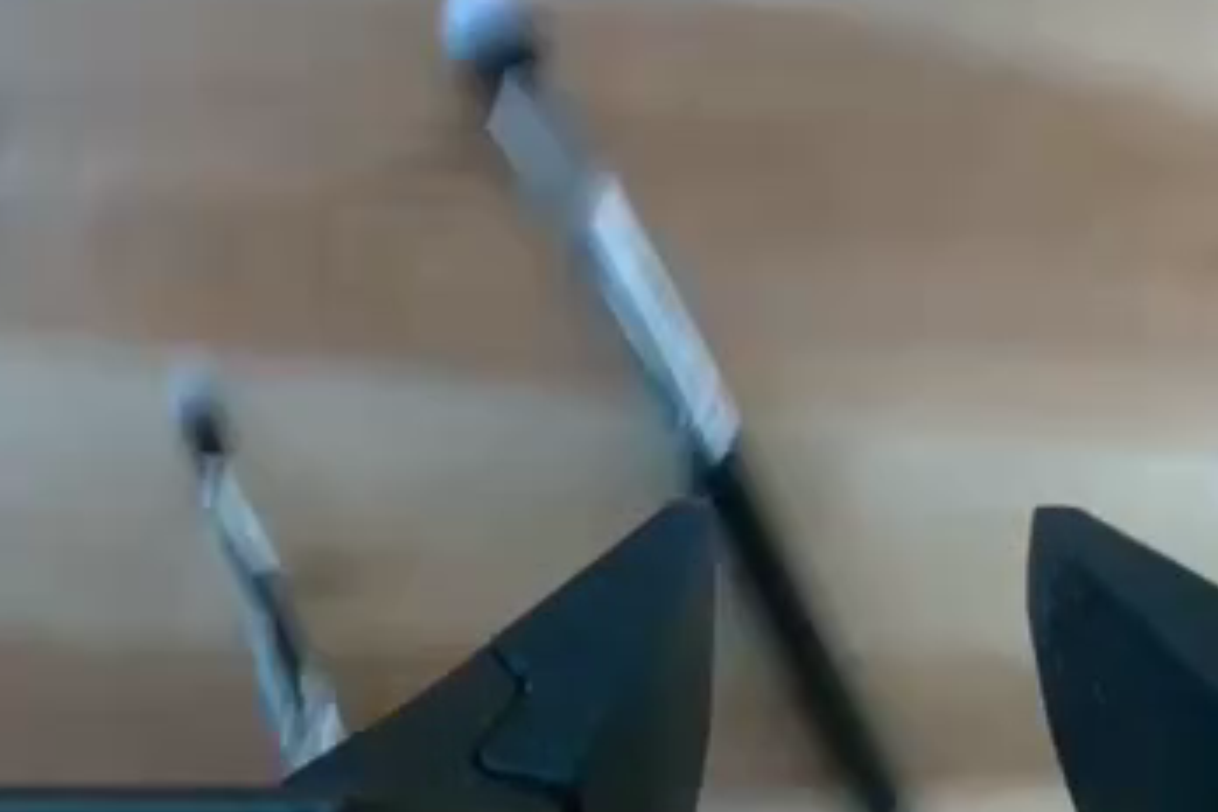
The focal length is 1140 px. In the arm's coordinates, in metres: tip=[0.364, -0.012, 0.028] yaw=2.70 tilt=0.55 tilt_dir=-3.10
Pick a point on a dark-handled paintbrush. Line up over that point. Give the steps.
Dark-handled paintbrush: pixel (652, 355)
Going straight down, the gripper lands at: (779, 522)
Gap right in the image ~ -0.014 m
Gap up in the image ~ 0.019 m
Image right, in the arm's axes = (cos(yaw), sin(yaw)) = (cos(2.70), sin(2.70)) = (-0.904, 0.427)
Image up, in the arm's axes = (-sin(yaw), cos(yaw)) = (-0.427, -0.904)
Move = gap right * image right + gap up * image up = -0.014 * (-0.904, 0.427) + 0.019 * (-0.427, -0.904) = (0.005, -0.023) m
Goal = tip + move = (0.364, -0.012) + (0.005, -0.023) = (0.369, -0.035) m
Distance to move = sqrt(0.005**2 + (-0.023)**2) = 0.024 m
Lined up before the move (within 0.02 m)? 0.024 >= 0.02, so no
